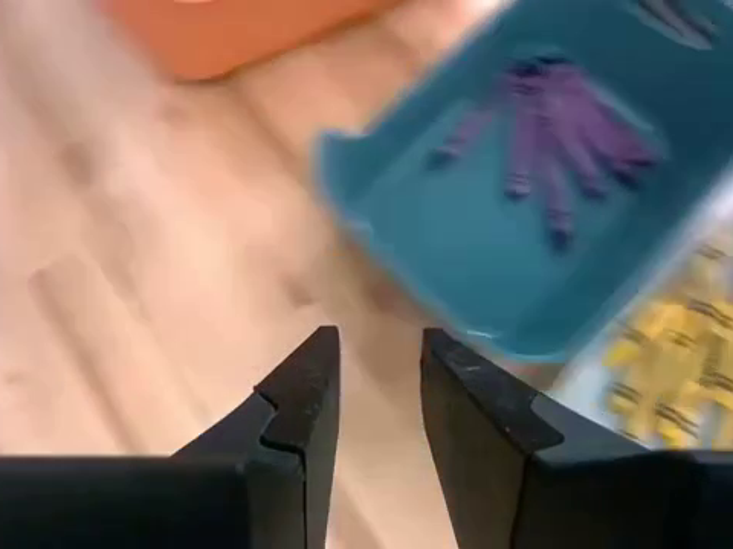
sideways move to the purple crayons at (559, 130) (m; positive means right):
0.119
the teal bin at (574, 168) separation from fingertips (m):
0.234
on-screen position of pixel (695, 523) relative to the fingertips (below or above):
below
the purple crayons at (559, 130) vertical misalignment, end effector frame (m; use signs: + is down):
-0.031
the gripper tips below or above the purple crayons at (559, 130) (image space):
below
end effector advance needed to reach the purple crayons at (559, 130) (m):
0.211
